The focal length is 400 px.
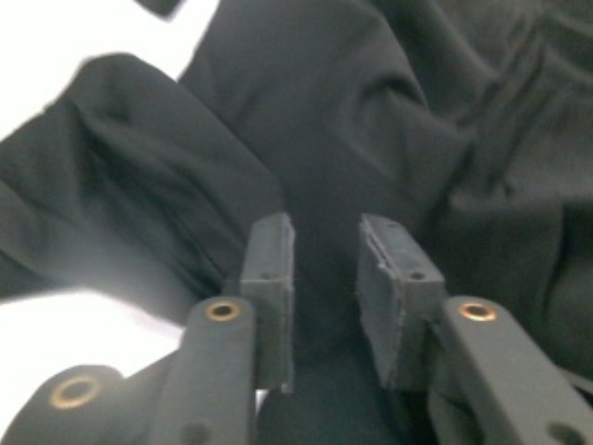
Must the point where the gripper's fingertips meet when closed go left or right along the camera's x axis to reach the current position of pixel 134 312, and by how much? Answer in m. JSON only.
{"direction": "left", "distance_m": 0.055}

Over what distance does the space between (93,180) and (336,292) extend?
0.321 ft

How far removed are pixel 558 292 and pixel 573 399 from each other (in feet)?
0.319

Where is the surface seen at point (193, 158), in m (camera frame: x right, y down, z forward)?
(-0.039, -0.024, 0.152)

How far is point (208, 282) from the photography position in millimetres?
127

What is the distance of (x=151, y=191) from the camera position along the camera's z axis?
14.5cm

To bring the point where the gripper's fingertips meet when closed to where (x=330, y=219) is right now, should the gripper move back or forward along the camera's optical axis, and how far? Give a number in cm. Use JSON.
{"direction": "forward", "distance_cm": 3.1}

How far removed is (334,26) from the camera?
17.4cm

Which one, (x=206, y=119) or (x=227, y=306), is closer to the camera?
(x=227, y=306)

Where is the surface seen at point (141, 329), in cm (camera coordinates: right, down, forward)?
(-4.5, 3.1, 11.6)

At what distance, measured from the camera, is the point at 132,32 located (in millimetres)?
201

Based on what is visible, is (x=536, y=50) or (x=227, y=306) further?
(x=536, y=50)

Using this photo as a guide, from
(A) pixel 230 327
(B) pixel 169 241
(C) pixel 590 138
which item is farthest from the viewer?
(C) pixel 590 138

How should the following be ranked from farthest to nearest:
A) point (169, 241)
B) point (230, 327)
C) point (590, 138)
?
point (590, 138) > point (169, 241) > point (230, 327)

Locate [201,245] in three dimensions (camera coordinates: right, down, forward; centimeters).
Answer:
(-3.2, 0.8, 13.4)

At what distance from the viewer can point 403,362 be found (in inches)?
2.84

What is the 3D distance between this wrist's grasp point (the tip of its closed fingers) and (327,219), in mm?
32

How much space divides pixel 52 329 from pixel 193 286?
4.1 centimetres

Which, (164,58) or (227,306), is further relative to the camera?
(164,58)

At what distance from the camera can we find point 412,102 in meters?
0.168

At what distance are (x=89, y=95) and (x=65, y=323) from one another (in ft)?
0.322

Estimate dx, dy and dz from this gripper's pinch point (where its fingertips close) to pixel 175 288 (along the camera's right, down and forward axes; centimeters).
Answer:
(-4.4, 1.4, 1.2)

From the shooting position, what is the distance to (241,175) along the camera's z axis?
15.1cm

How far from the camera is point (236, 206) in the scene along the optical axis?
0.141m

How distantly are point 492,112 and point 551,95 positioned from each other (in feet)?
0.106

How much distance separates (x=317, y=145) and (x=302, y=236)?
40 millimetres

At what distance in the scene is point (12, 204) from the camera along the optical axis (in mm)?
136
